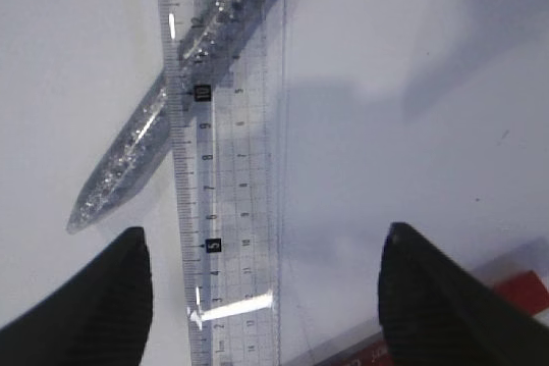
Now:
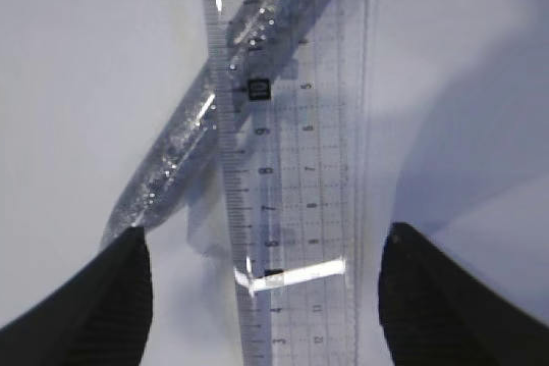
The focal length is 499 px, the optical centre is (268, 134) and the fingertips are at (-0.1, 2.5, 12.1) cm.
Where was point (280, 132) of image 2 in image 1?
[219, 126]
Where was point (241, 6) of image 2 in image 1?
[190, 29]
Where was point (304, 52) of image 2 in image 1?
[237, 65]
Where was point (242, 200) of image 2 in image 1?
[189, 181]
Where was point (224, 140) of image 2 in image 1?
[175, 132]
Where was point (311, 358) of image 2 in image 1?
[244, 339]
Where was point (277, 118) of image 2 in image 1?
[216, 116]
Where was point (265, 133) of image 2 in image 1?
[207, 127]
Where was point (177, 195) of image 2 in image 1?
[135, 179]
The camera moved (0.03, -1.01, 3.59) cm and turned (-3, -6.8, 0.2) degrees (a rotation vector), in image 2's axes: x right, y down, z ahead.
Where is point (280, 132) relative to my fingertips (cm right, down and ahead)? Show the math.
In image 1: (219, 126)
Lens distortion: small
Without the rotation = (219, 126) rotated by (3, 6.8, -0.2) degrees = (278, 100)
Parallax in y = 100 − 132 = -32 px
Pixels from centre = 100 − 134 = -34 px
Depth = (focal length × move down − pixels from centre × move ahead) / parallax = (499 × (-1.01) − (-34) × 3.59) / (-32) = (-503.99 − (-122.06)) / (-32) = -381.93 / (-32) = 11.9 cm
Right of the camera = (x − centre x) × depth / focal length = (280 − 268) × 11.9 / 499 = 0.3 cm
Down from the camera = (y − centre y) × depth / focal length = (132 − 134) × 11.9 / 499 = 0.0 cm
Offset = (right, down, depth) − fingertips = (0.3, 0.0, 11.9) − (-0.1, 2.5, 12.1) = (0.4, -2.5, -0.2) cm
Between the fingers? no
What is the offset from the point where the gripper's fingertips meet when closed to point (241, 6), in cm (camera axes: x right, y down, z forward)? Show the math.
In image 1: (190, 29)
Lens distortion: small
Without the rotation = (190, 29) rotated by (3, 6.8, -0.2) degrees = (249, 3)
Parallax in x = 249 − 241 = 8 px, too small to triangulate
Estimated depth ≈ 11.1 cm
Right of the camera = (x − centre x) × depth / focal length = (241 − 268) × 11.1 / 499 = -0.6 cm
Down from the camera = (y − centre y) × depth / focal length = (6 − 134) × 11.1 / 499 = -2.8 cm
Offset = (right, down, depth) − fingertips = (-0.6, -2.8, 11.1) − (-0.1, 2.5, 12.1) = (-0.5, -5.3, -1.0) cm
Between the fingers? no
